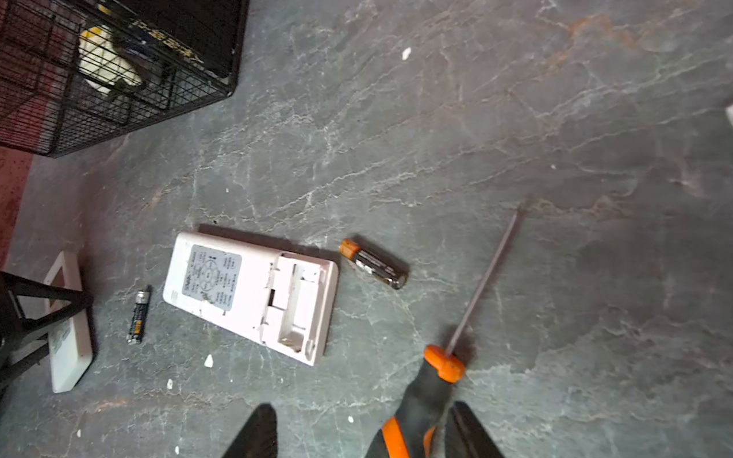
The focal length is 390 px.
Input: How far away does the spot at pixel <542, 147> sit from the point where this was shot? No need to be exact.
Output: Estimated at 0.18m.
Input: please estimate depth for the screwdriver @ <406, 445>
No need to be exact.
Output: 0.17m or so.
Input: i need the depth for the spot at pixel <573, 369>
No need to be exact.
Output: Around 0.16m.
